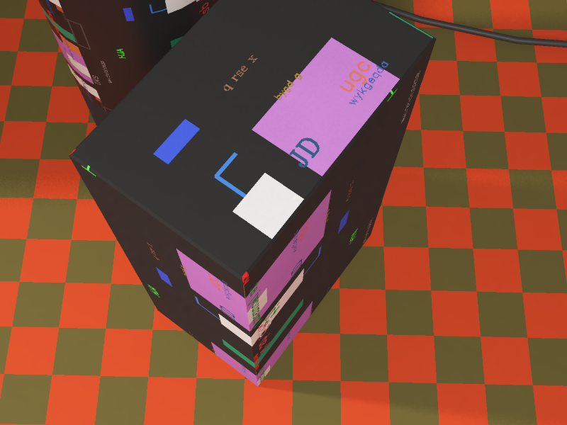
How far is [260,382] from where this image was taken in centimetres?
33.7

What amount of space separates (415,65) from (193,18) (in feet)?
0.364

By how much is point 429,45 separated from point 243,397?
192 mm

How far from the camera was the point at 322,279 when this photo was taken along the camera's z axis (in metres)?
0.313

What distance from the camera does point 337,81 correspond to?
210 mm

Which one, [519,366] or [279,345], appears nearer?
[279,345]

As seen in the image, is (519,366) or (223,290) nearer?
(223,290)

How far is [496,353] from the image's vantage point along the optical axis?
34.6 cm

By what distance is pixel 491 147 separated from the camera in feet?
1.273

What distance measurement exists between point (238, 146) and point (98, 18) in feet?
0.358

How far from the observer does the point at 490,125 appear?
1.290ft

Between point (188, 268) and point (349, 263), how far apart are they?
6.16 inches

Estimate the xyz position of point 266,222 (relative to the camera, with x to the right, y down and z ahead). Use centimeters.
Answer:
(-0.5, 0.3, 19.3)

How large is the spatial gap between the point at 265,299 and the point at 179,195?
50 mm

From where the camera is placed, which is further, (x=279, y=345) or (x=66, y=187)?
(x=66, y=187)

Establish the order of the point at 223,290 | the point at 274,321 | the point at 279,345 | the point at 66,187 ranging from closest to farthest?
1. the point at 223,290
2. the point at 274,321
3. the point at 279,345
4. the point at 66,187

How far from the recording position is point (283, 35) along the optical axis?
216 mm

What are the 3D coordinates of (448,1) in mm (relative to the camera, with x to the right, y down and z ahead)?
(97, -123, 425)

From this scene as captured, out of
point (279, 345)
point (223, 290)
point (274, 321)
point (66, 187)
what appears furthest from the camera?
point (66, 187)

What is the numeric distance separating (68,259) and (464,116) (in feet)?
0.727

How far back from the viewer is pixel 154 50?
0.969ft

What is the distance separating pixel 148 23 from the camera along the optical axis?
0.916 ft

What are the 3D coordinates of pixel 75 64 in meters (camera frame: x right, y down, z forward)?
(-0.092, -0.066, 0.323)
